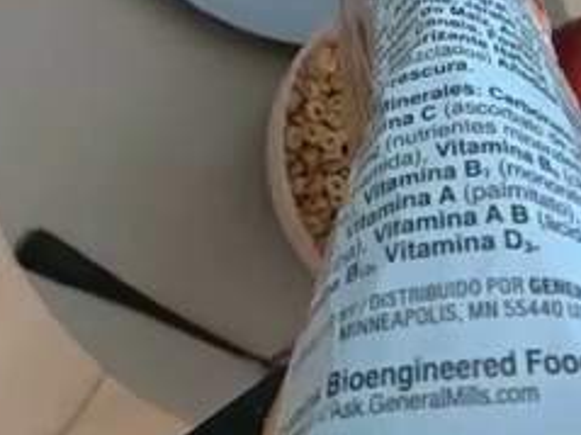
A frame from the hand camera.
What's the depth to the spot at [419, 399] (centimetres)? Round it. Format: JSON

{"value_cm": 6}

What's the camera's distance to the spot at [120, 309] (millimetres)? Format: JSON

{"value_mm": 399}

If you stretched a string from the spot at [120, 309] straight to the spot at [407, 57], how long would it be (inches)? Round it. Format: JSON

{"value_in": 13}

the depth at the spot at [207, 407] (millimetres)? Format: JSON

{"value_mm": 411}

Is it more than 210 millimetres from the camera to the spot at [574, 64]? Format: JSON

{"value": true}

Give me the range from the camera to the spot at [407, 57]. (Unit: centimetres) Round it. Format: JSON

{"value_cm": 10}

